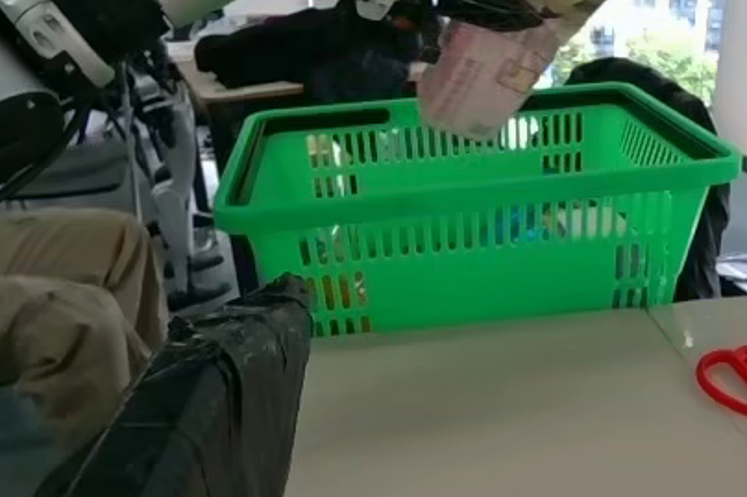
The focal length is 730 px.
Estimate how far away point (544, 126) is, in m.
0.786
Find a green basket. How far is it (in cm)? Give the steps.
Pixel: (413, 224)
Opposite edges: (225, 230), (707, 190)
Apparent size = sqrt((707 - 225)^2 + (230 - 190)^2) = 484 px
Real size: about 35.3 cm
Depth = focal length * real size / apparent size = 730 * 35.3 / 484 = 53.2 cm
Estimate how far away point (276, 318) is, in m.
0.087
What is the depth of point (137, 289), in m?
1.146
